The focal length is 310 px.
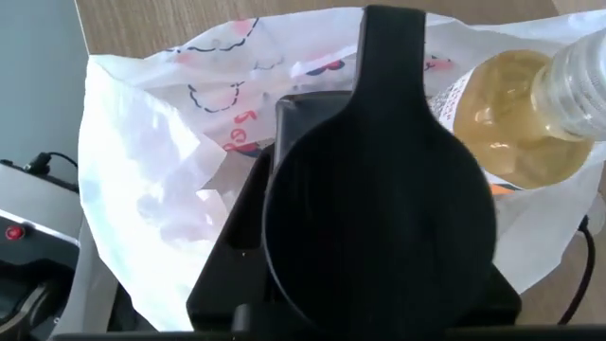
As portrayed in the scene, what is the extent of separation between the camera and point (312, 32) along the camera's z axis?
0.205 metres

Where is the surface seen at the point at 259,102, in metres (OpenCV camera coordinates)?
(-0.030, -0.047, 0.226)

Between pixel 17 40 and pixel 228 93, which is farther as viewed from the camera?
pixel 17 40

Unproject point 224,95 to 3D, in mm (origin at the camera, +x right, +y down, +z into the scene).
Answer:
(-52, -50, 211)

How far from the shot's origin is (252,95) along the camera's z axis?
220 millimetres

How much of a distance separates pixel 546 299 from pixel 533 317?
0.064 ft

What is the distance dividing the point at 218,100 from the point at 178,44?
6.4cm

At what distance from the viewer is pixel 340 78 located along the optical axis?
0.233 metres

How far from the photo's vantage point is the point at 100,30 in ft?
0.738

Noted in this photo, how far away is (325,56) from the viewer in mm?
216

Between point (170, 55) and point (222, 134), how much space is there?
2.38 inches

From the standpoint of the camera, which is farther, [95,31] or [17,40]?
[17,40]

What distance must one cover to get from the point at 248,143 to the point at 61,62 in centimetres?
88.6

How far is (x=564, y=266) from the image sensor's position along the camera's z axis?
273 mm

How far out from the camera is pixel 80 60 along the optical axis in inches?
32.76

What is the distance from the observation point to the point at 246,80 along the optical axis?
0.213 metres

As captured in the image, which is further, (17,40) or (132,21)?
(17,40)

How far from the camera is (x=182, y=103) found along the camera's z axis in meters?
0.198

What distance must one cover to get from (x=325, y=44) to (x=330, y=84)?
3.4 cm

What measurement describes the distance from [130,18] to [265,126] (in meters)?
0.130

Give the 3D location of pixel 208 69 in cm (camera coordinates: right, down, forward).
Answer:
(-6.0, -6.3, 19.8)
